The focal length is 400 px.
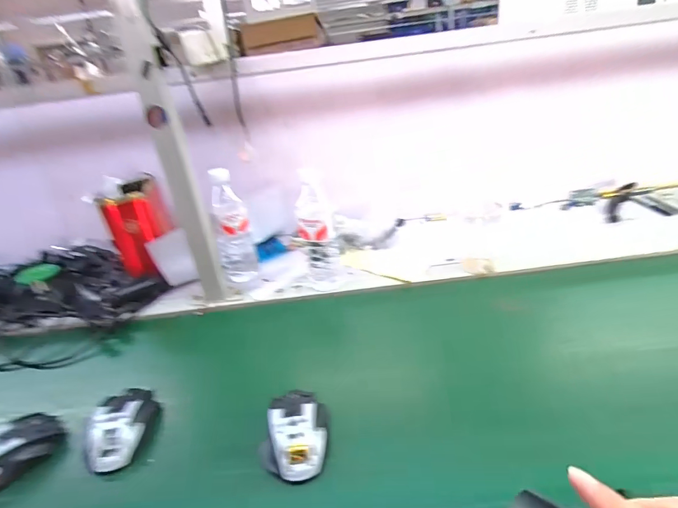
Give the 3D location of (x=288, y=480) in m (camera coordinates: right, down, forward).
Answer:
(-0.054, 0.242, 0.429)

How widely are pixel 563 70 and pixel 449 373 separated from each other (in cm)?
78.3

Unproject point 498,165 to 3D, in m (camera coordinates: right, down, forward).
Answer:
(0.390, -0.217, 0.984)

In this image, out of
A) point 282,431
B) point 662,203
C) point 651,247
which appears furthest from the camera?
point 662,203

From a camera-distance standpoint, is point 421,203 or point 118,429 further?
point 421,203

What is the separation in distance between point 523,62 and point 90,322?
1.09 metres

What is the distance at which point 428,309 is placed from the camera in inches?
35.35

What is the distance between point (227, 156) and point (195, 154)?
0.07m

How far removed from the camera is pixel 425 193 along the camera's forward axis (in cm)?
99.9

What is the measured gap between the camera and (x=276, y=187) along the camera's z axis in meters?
0.90

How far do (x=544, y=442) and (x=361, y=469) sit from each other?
1.167 feet

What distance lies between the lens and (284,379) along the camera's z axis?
838mm

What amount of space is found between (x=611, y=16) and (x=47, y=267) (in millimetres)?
1411

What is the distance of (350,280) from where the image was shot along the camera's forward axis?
75.9 cm

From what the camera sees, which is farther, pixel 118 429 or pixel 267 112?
pixel 267 112

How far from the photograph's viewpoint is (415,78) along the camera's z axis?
92.5 cm

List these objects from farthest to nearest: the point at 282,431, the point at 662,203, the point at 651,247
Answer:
1. the point at 662,203
2. the point at 651,247
3. the point at 282,431

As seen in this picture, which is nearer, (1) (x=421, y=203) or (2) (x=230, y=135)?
(2) (x=230, y=135)

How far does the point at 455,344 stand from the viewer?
34.53 inches

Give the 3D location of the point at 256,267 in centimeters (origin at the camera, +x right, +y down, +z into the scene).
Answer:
(-17.7, 3.0, 86.7)

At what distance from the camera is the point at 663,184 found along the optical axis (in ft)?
3.19

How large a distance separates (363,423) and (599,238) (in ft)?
2.07

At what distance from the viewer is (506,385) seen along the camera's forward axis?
82.6 centimetres
